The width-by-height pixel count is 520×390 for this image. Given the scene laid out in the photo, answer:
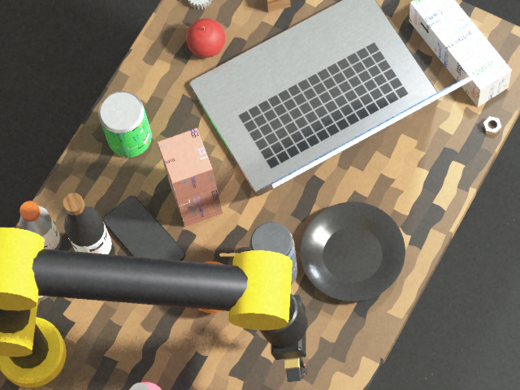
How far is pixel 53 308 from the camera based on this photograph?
8.515ft

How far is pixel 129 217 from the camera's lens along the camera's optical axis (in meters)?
2.64

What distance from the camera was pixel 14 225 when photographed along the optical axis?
3382 mm

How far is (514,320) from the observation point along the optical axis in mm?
3242

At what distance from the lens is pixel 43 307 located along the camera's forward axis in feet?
8.52

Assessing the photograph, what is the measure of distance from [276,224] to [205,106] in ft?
1.06

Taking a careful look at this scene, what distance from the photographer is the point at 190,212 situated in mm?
2584

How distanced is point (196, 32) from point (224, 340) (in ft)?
1.72

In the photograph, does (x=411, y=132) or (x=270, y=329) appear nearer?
(x=270, y=329)

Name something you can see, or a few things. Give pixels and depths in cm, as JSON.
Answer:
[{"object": "laptop", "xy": [314, 92], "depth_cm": 269.2}]

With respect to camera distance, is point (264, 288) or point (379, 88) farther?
point (379, 88)

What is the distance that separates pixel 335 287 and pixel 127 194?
1.247 feet

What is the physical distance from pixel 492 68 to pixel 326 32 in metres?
0.29

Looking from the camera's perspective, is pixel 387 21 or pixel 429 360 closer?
pixel 387 21

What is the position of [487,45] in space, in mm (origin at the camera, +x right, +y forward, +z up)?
(372, 2642, 245)

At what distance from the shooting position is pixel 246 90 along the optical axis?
2701 millimetres

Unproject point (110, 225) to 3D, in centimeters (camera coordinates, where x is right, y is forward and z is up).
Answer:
(-24.4, 263.2, -5.0)

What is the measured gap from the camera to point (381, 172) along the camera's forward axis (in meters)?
2.65
